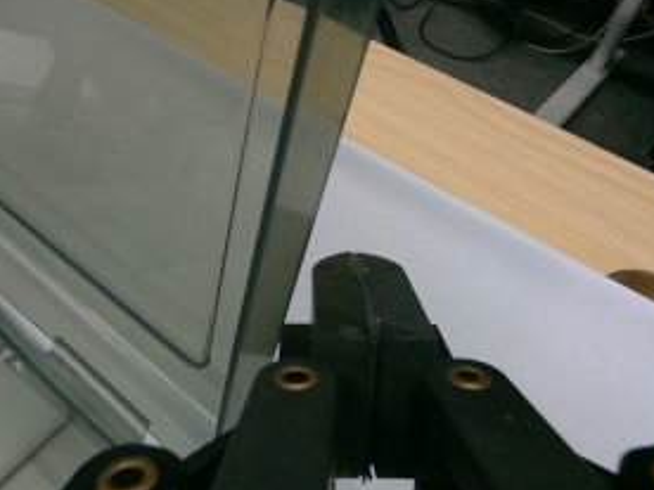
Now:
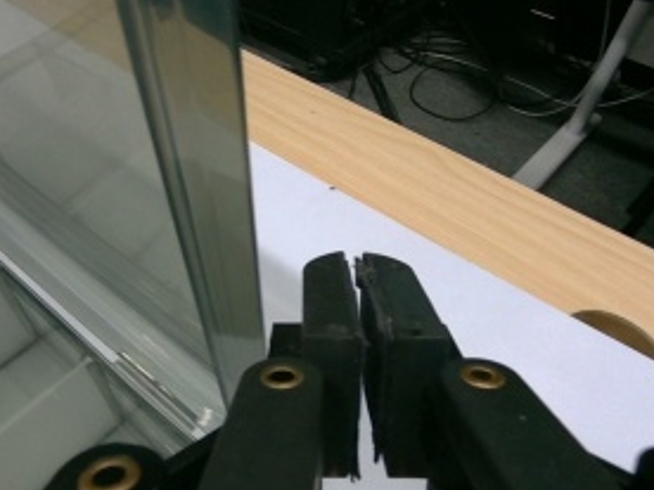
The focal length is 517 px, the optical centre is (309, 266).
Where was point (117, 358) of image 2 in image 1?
[51, 349]
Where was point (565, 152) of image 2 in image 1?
[585, 92]
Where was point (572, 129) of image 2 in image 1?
[593, 66]
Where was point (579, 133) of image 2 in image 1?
[601, 71]
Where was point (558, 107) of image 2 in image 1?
[578, 43]
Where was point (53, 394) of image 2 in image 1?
out of view
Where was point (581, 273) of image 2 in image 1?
[619, 226]
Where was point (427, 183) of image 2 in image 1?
[440, 123]
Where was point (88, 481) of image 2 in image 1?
on the gripper
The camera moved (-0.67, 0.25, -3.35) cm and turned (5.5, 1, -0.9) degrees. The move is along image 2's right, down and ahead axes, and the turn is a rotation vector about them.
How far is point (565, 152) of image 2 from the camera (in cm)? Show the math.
Same point in image 1: (585, 92)
Lens distortion: small
With the camera's turn undone = (585, 92) rotated by (-5.5, -1, 0.9) degrees = (569, 151)
Disparity in x = 569 - 565 = 4 px, too small to triangulate
Depth by eye ~ 135.3 cm
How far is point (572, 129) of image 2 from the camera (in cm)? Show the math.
Same point in image 1: (593, 66)
Lens distortion: small
With the camera's turn undone = (593, 66) rotated by (-5.5, -1, 0.9) degrees = (575, 127)
Disparity in x = 575 - 572 = 3 px, too small to triangulate
Depth by eye ~ 139.9 cm
